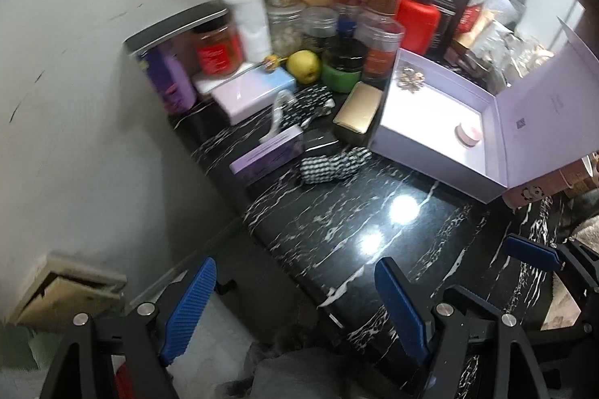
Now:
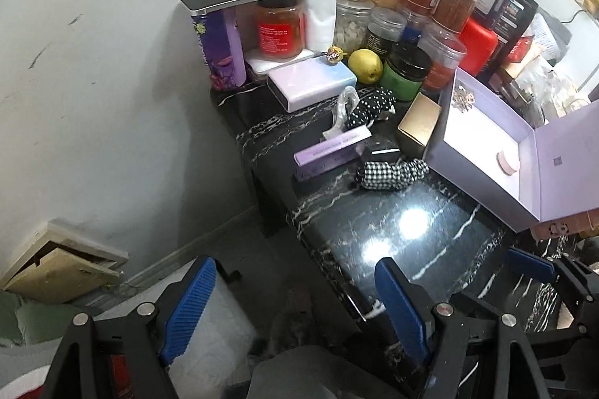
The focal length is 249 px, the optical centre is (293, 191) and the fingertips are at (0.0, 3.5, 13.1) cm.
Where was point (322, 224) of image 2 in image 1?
[269, 222]
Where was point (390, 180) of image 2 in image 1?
[329, 172]
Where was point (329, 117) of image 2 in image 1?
[271, 122]
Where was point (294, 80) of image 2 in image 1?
[234, 94]
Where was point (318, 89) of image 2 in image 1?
[255, 98]
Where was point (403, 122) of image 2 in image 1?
[339, 114]
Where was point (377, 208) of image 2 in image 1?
[322, 200]
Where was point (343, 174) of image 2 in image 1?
[287, 173]
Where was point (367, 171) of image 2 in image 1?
[303, 167]
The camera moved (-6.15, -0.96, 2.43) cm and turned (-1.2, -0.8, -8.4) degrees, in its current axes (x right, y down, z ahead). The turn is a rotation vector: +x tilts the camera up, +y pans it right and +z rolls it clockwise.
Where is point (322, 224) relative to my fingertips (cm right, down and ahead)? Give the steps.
Same point in image 1: (269, 222)
Lens distortion: small
Without the rotation = (269, 222) rotated by (1.2, 0.8, 8.4) degrees = (269, 213)
Disparity in x = 269 - 322 = -53 px
Pixels from centre = 269 - 293 = -24 px
Depth = (focal length × move right - pixels from centre × move ahead) / disparity = (249 × (-6.15) - (-24) × 2.43) / (-53) = (-1531.35 - (-58.32)) / (-53) = -1473.03 / (-53) = 27.8 cm
Right of the camera = (x - centre x) × depth / focal length = (322 - 293) × 27.8 / 249 = 3.2 cm
Down from the camera = (y - centre y) × depth / focal length = (224 - 191) × 27.8 / 249 = 3.7 cm
From the fingertips = (right, down, depth) - fingertips = (3.2, 3.7, 27.8) - (0.0, 3.5, 13.1) = (3.2, 0.2, 14.7) cm
Would closing now pinch that exact spot? no
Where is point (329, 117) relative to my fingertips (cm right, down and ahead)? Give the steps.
Same point in image 1: (271, 122)
Lens distortion: small
Without the rotation = (271, 122) rotated by (1.2, 0.8, 8.4) degrees = (285, 114)
Disparity in x = 285 - 329 = -44 px
Pixels from centre = 285 - 293 = -8 px
Depth = (focal length × move right - pixels from centre × move ahead) / disparity = (249 × (-6.15) - (-8) × 2.43) / (-44) = (-1531.35 - (-19.44)) / (-44) = -1511.91 / (-44) = 34.4 cm
Right of the camera ≈ 5.2 cm
Down from the camera ≈ -10.7 cm
From the fingertips = (right, down, depth) - fingertips = (5.2, -10.7, 34.4) - (0.0, 3.5, 13.1) = (5.2, -14.2, 21.3) cm
Would closing now pinch that exact spot? no
